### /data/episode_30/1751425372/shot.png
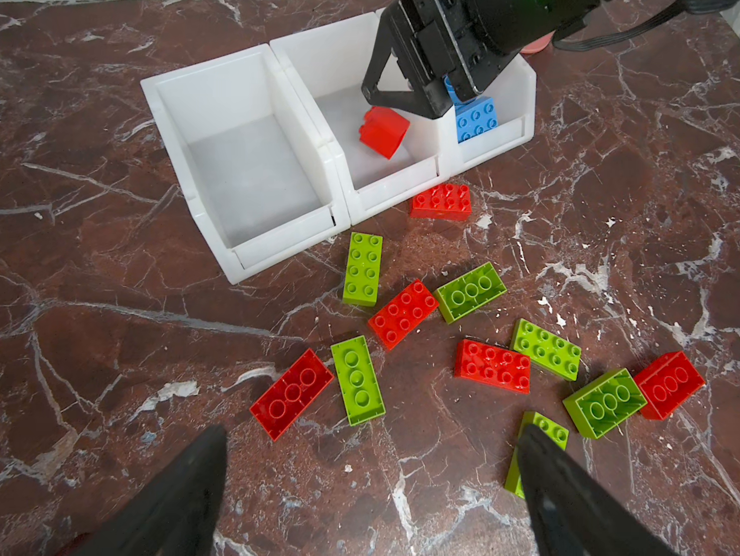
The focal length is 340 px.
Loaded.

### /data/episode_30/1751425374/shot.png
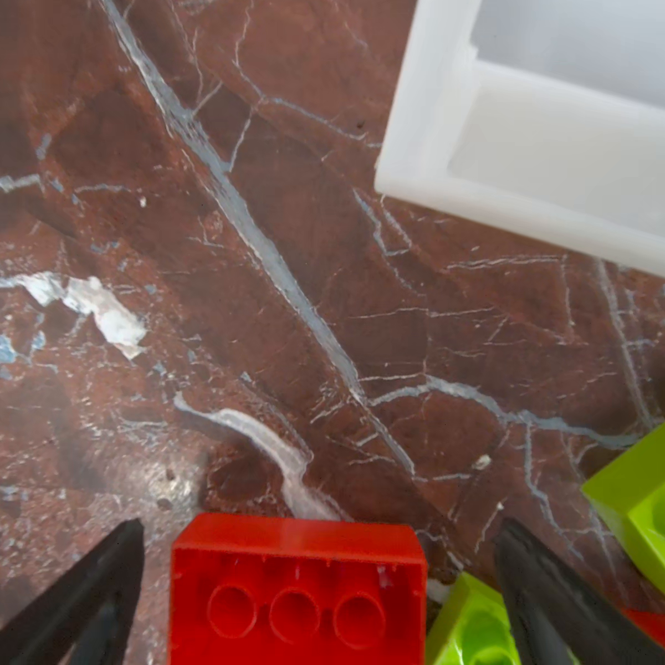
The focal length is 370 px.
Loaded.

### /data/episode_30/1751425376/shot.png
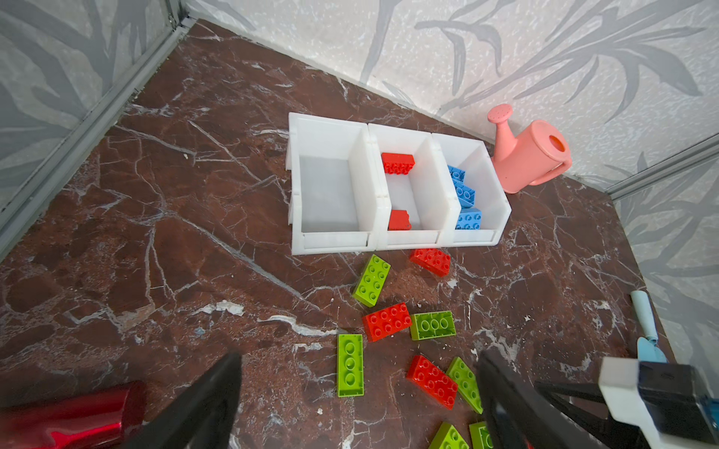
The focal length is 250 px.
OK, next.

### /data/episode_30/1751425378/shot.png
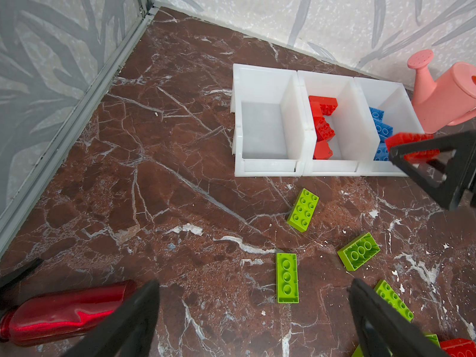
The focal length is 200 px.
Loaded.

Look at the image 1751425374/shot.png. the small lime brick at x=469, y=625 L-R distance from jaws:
4 centimetres to the right
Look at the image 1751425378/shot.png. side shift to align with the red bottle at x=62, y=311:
21 centimetres to the left
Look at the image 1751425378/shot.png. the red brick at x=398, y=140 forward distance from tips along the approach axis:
17 centimetres
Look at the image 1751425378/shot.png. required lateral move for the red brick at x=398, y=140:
right
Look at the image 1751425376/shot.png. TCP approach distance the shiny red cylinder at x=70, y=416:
6 centimetres
